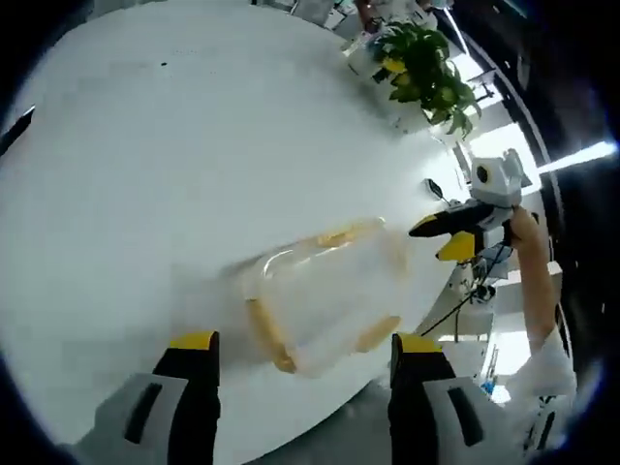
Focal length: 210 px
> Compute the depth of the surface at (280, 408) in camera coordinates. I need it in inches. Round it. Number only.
7
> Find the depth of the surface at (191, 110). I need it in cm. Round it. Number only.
18
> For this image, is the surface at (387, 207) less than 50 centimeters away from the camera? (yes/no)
Yes.
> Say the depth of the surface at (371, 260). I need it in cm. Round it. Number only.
30
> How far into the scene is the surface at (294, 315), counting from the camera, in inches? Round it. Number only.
8
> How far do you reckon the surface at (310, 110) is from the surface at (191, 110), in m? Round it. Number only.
0.20
